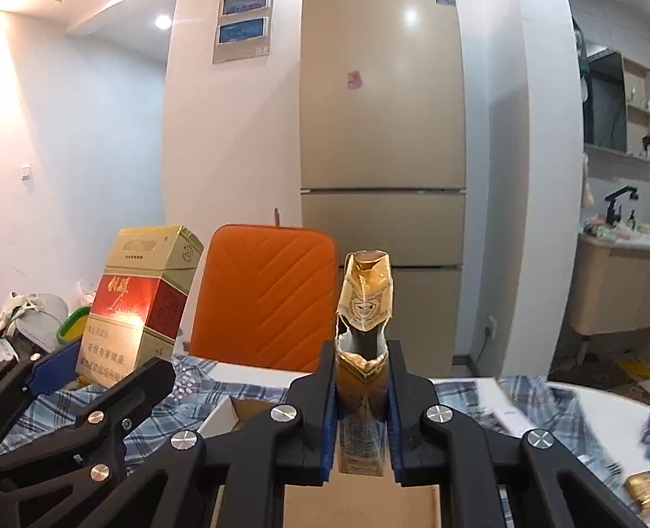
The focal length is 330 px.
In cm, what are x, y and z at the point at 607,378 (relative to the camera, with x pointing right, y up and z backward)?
(154.6, -65.5, -124.8)

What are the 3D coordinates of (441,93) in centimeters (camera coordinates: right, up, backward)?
(34.6, 52.7, -87.2)

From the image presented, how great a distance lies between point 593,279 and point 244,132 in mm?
1713

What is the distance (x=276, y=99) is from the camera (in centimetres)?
144.4

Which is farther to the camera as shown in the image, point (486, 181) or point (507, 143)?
point (486, 181)

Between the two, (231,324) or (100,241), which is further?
(100,241)

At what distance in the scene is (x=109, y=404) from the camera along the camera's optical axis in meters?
0.107

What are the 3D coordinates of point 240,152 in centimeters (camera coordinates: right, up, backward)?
(-42.8, 55.1, -154.5)

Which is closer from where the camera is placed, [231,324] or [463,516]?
[463,516]

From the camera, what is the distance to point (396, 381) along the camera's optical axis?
0.299ft

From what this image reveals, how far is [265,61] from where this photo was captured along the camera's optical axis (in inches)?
55.01

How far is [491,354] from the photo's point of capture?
130.7 centimetres

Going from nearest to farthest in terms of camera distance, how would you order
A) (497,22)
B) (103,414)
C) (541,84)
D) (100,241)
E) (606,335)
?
(103,414) < (541,84) < (497,22) < (606,335) < (100,241)

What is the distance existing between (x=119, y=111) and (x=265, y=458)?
3380mm

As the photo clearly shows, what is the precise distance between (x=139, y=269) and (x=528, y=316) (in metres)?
1.281

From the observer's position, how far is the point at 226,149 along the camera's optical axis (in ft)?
5.091

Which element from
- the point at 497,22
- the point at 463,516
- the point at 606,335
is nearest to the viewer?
the point at 463,516

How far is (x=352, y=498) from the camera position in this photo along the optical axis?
253 millimetres

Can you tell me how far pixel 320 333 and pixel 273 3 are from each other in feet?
5.390

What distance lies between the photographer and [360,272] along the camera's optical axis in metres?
0.102

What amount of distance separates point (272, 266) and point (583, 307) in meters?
1.241

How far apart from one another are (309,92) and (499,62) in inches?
34.06

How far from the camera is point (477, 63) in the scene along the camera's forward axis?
124.2cm
